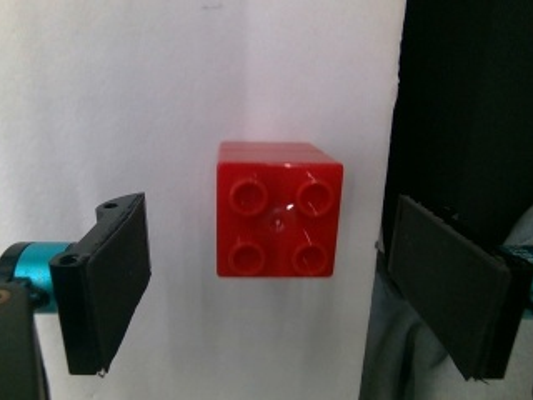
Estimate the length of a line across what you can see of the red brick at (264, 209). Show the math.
True size ≈ 3.0 cm
Edge pixels: (217, 209), (338, 209)
Size in pixels = 338 - 217 = 121 px
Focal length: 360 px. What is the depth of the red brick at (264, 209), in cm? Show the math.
Distance = focal length · true size / size in pixels = 360 · 3.0 / 121 = 8.9 cm
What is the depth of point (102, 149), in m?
0.125
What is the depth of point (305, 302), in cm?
13.8
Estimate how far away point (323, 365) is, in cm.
14.5
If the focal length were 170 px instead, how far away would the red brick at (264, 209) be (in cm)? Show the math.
Distance = focal length · true size / size in pixels = 170 · 3.0 / 121 = 4.2 cm
